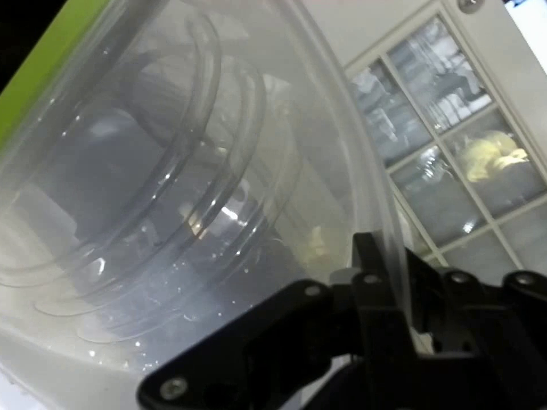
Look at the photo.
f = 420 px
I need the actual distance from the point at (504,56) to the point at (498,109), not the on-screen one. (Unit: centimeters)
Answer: 13.8 centimeters
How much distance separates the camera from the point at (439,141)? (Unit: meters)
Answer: It's about 1.192 meters away.
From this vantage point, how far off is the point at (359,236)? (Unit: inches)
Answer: Depth: 6.4 inches.
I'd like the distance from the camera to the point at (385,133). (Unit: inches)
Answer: Somewhere near 48.7 inches.
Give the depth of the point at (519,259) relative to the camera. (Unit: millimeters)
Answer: It's about 1215 millimeters away.
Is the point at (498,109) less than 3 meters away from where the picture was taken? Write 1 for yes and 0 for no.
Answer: 1
